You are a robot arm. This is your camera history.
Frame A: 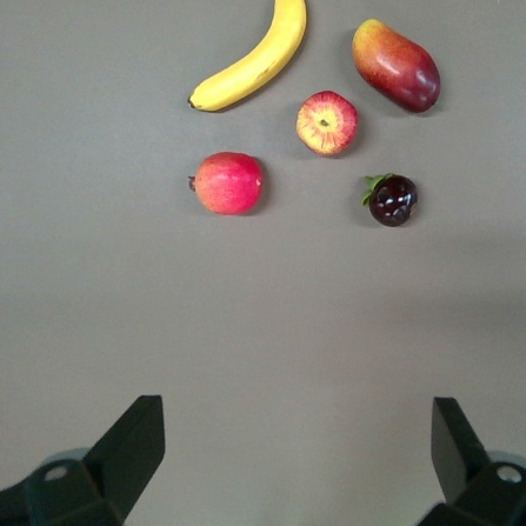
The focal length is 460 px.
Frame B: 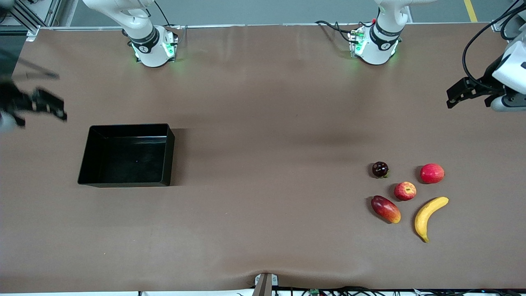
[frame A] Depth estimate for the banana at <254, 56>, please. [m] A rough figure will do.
0.53 m

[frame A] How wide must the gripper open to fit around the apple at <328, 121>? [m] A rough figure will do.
0.07 m

